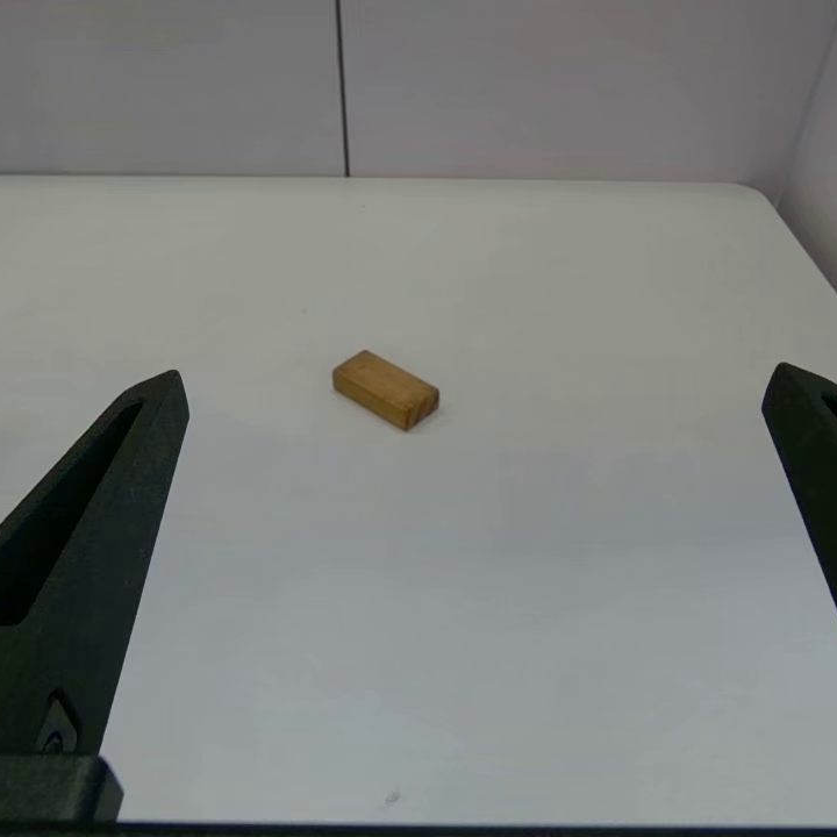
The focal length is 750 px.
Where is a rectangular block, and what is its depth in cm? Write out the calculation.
Pixel: (379, 385)
Opposite edges: (340, 365), (429, 414)
Span in pixels = √((429 − 340)² + (414 − 365)²) = 102 px
Physical span ≈ 6.0 cm
Depth = focal length × physical span ÷ span in pixels = 750 × 6.0 ÷ 102 = 44.1 cm
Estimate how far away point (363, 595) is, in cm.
32.9
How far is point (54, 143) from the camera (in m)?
0.653
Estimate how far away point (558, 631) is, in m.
0.313
